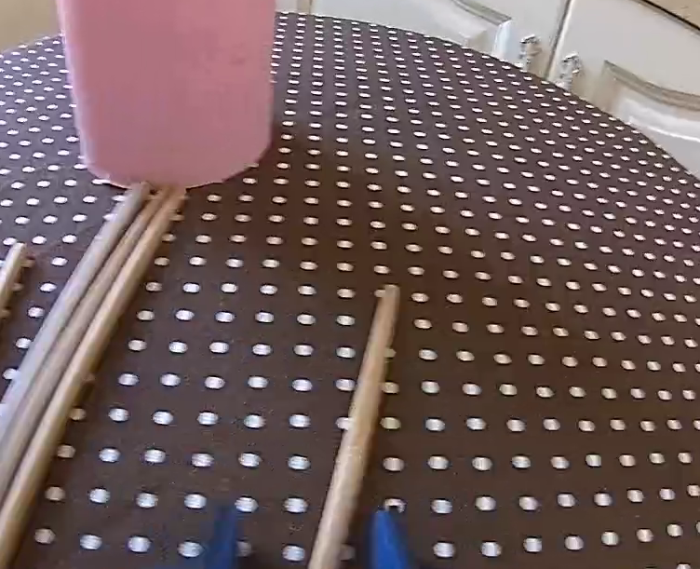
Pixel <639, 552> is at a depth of 0.129 m.
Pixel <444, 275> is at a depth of 0.193 m.
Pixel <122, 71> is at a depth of 0.176 m.
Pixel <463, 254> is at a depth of 0.203 m.
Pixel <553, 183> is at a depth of 0.250 m.
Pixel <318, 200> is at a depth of 0.214 m.
